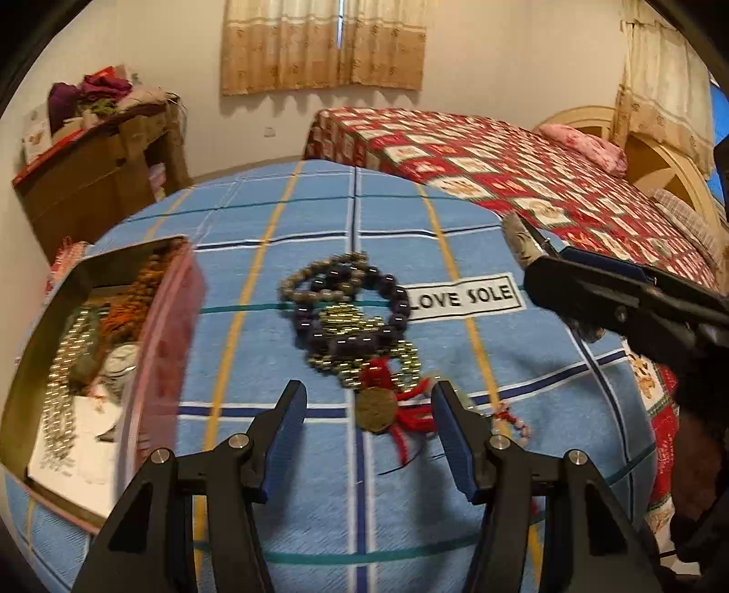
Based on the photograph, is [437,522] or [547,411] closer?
[437,522]

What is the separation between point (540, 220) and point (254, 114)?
205.8 cm

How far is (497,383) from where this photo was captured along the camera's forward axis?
15.1cm

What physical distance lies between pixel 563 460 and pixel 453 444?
0.127 feet

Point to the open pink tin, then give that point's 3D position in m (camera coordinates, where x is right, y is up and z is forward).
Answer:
(157,338), at (-0.112, -0.013, 0.119)

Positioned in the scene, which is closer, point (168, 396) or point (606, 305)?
point (606, 305)

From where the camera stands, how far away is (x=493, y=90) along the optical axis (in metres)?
1.731

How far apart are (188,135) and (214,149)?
0.815 feet

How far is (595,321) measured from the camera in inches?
2.65

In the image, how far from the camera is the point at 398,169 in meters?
0.477

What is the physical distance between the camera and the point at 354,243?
0.232m

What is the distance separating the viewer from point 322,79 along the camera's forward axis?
1424 millimetres

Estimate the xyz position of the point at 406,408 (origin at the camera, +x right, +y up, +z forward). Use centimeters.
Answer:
(2.0, -4.9, 14.2)

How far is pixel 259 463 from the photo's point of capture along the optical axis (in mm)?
69

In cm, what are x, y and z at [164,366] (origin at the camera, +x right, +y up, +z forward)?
(-11.1, -2.8, 12.2)

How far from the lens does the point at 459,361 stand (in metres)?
0.163

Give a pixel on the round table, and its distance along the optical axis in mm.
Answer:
(410,502), 107 mm

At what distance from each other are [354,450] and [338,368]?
4.6cm

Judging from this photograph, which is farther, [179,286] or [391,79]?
[391,79]
